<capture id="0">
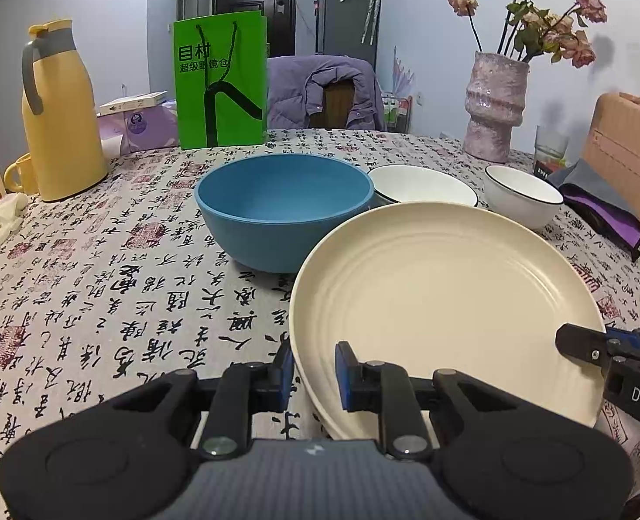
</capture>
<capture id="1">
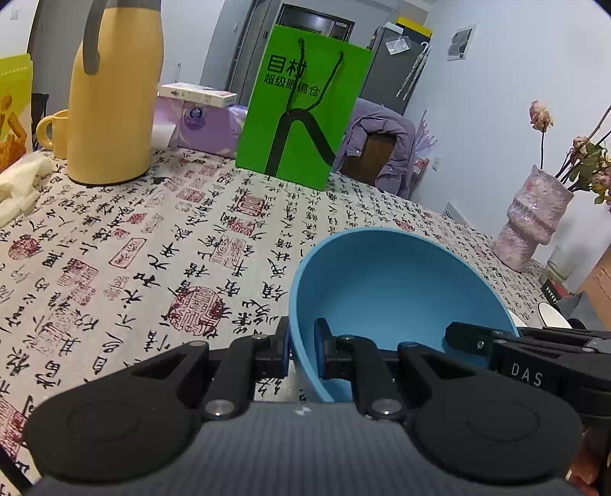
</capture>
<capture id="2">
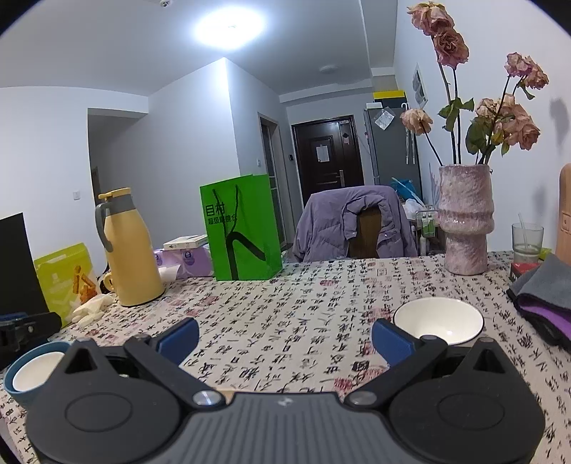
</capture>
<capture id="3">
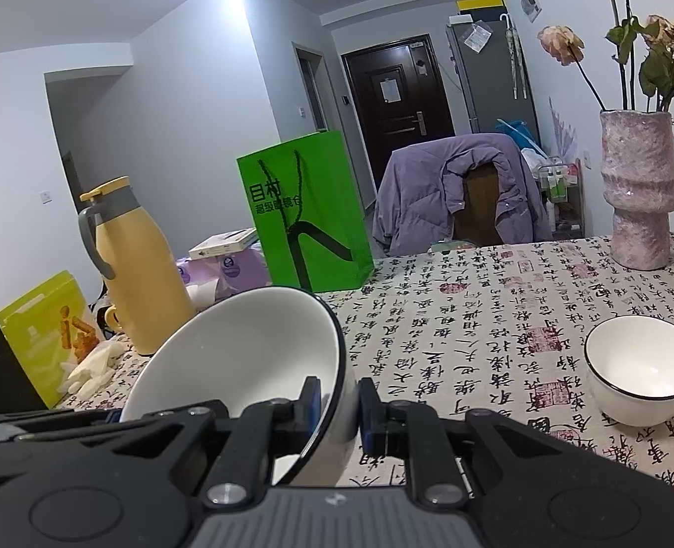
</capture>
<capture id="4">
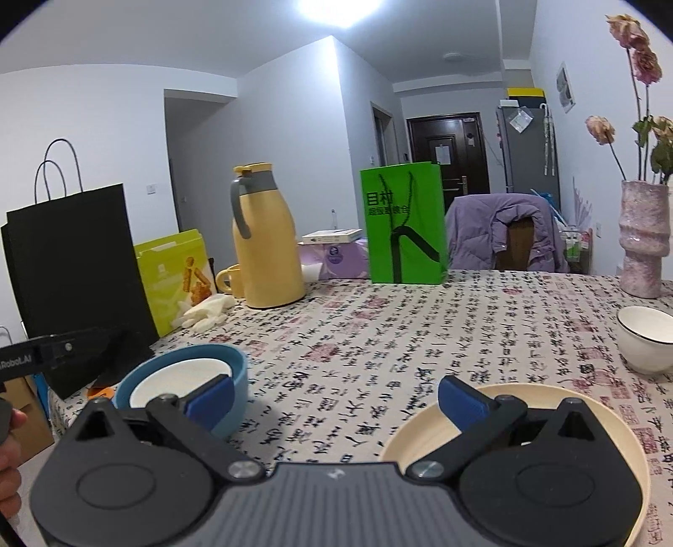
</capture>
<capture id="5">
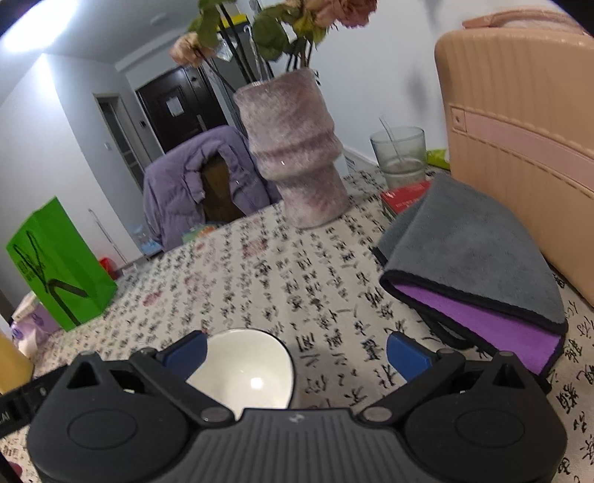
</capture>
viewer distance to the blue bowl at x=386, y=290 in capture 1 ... 20.2 centimeters
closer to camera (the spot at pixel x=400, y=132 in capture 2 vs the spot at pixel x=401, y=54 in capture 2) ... The spot at pixel x=401, y=54 in capture 2
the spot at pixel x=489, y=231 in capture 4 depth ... 119.0 centimeters
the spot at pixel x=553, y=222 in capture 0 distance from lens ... 40.9 centimeters
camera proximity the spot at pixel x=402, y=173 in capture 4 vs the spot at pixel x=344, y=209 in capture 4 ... The spot at pixel x=402, y=173 in capture 4
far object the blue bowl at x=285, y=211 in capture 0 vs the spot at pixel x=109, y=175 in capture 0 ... The spot at pixel x=109, y=175 in capture 0
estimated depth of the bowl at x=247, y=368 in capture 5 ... 23.2 centimeters
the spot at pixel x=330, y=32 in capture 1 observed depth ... 358.5 centimeters
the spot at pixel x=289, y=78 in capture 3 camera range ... 310.9 centimeters
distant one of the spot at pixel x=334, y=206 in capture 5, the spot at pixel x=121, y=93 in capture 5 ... The spot at pixel x=121, y=93 in capture 5
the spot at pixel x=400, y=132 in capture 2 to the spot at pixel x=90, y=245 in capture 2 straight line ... 373.4 centimeters
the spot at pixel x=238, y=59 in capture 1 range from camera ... 302.3 centimeters
